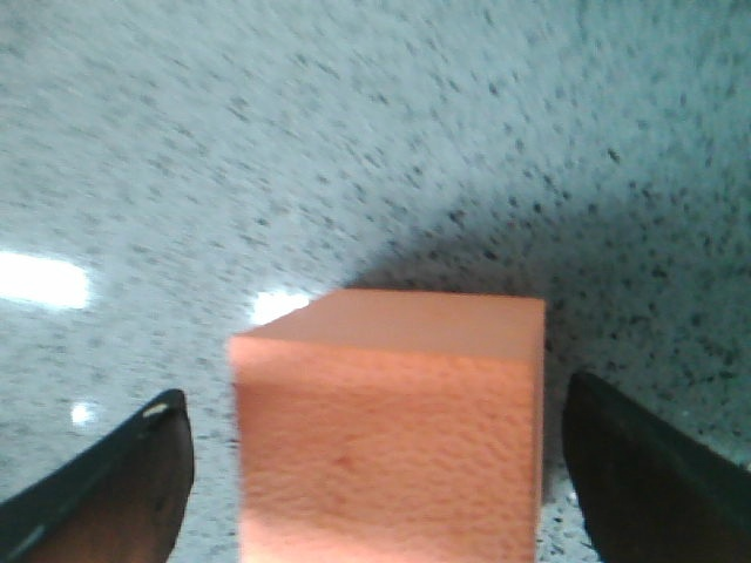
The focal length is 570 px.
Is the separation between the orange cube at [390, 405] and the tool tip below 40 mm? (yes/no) yes
